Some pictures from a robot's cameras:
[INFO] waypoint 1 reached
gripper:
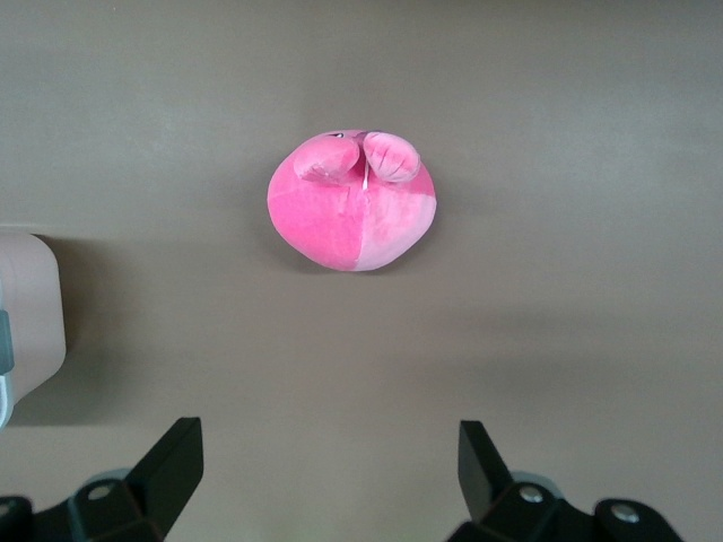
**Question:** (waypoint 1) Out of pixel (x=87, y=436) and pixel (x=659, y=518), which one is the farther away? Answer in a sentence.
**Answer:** Looking at pixel (x=87, y=436) and pixel (x=659, y=518), the one further back is pixel (x=87, y=436).

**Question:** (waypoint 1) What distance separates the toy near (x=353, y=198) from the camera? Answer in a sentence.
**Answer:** The estimated depth of the toy near (x=353, y=198) from the camera is 42 cm.

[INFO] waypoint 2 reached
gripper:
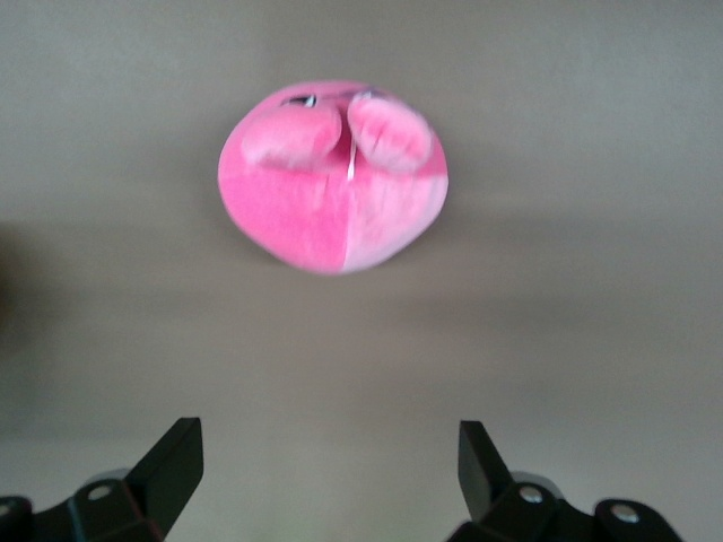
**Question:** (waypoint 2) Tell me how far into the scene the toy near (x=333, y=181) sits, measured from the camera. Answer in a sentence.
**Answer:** Looking through the camera, the toy near (x=333, y=181) is about 29 cm away.

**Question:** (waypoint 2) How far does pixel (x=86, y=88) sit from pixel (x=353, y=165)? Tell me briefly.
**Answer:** Going straight from pixel (x=353, y=165) to pixel (x=86, y=88) covers 28 cm.

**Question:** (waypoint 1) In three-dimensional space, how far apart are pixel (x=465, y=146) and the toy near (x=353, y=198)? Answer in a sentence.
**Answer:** A straight line from pixel (x=465, y=146) to the toy near (x=353, y=198) would be 21 cm long.

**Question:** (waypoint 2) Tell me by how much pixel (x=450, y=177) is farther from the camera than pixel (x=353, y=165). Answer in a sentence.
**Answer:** The depth gap between pixel (x=353, y=165) and the farther pixel (x=450, y=177) is 15 cm.

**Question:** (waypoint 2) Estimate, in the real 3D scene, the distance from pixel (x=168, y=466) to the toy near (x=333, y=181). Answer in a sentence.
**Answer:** In the real scene, pixel (x=168, y=466) and the toy near (x=333, y=181) are separated by 21 cm, point to point.

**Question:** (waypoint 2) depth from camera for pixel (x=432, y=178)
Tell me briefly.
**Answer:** The scene depth at pixel (x=432, y=178) is 33 cm.

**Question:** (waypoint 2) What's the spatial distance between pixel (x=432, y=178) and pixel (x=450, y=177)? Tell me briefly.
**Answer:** The straight-line distance between pixel (x=432, y=178) and pixel (x=450, y=177) is 11 cm.

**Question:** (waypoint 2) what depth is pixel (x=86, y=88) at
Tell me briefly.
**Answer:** The distance from the camera to pixel (x=86, y=88) is 39 cm.

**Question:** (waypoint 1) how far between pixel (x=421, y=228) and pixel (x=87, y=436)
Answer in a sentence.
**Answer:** The real-world distance between pixel (x=421, y=228) and pixel (x=87, y=436) is approximately 54 cm.

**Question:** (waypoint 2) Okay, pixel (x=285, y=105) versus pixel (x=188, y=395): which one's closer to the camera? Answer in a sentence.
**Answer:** Between pixel (x=285, y=105) and pixel (x=188, y=395), the one that comes first in depth is pixel (x=285, y=105).

